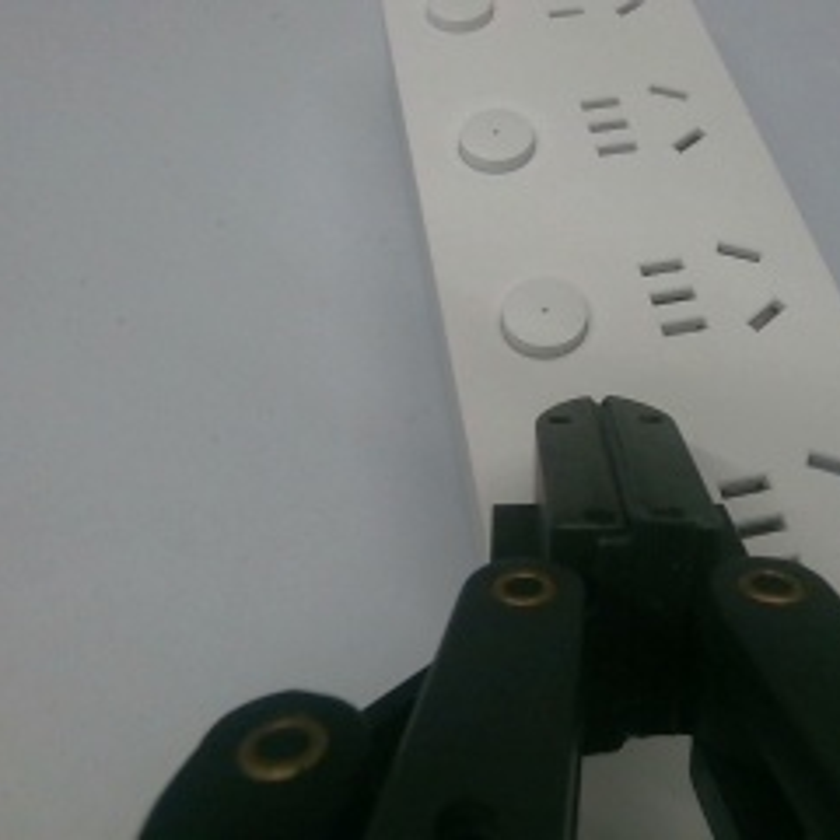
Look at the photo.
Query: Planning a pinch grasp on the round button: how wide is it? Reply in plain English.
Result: It measures about 14 mm.
